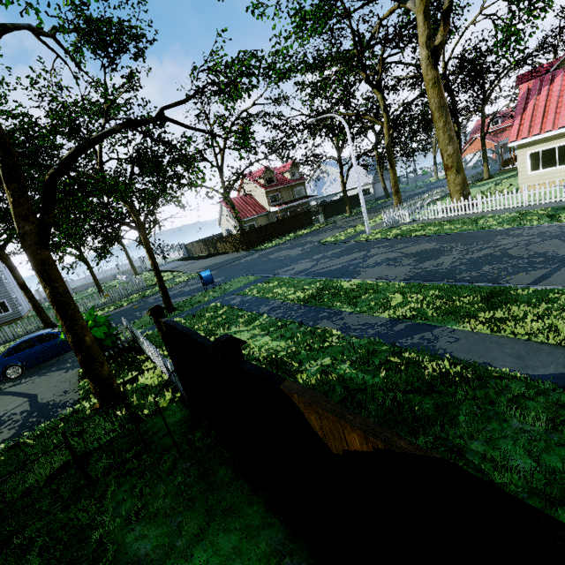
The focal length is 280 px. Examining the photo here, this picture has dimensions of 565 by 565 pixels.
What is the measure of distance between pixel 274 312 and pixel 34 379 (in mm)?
10147

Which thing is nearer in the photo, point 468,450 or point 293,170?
point 468,450

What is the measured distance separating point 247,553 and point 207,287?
17418 millimetres

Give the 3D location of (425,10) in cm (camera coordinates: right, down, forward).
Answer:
(835, -1595, 1655)

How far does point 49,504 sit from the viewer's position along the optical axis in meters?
4.79

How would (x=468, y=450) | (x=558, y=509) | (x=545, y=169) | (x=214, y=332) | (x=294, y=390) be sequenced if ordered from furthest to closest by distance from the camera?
(x=545, y=169), (x=214, y=332), (x=468, y=450), (x=558, y=509), (x=294, y=390)

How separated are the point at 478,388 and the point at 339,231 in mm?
23279

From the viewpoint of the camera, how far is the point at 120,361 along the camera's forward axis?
33.1 feet

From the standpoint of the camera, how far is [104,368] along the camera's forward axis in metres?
6.96

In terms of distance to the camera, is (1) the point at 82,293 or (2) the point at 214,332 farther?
(1) the point at 82,293

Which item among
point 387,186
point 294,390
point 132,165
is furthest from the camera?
point 387,186

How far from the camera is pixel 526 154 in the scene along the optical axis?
1792cm

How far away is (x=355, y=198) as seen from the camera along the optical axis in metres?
44.8

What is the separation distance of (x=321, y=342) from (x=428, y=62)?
1964cm

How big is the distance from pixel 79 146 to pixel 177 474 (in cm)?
723

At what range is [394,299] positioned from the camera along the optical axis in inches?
352

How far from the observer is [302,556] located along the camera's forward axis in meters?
3.06

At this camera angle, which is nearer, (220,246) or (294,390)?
(294,390)

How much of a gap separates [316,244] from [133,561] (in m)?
21.5

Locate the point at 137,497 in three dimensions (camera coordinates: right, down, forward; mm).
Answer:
(-2299, 3403, 4473)

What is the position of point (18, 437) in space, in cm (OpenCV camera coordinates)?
(-656, 385, 701)

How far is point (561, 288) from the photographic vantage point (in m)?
6.95

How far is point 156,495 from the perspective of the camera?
4.39 meters
